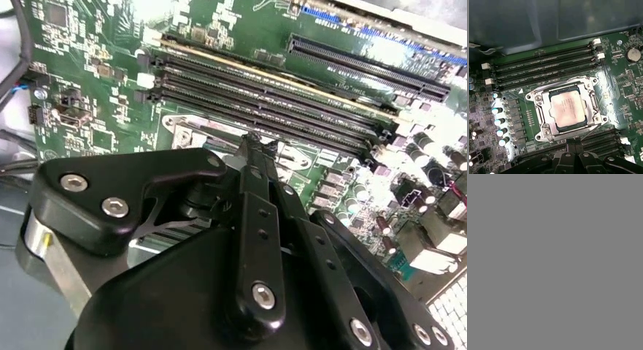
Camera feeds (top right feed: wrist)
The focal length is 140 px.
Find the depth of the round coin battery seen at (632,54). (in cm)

It's roughly 20 cm from the lens.

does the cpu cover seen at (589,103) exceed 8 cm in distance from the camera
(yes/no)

Yes.

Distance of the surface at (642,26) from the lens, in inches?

About 8 in.

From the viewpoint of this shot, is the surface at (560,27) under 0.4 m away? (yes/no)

Yes.

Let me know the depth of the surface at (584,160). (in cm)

Somewhere near 10 cm.

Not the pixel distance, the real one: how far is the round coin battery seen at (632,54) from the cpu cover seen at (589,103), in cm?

approx 9 cm

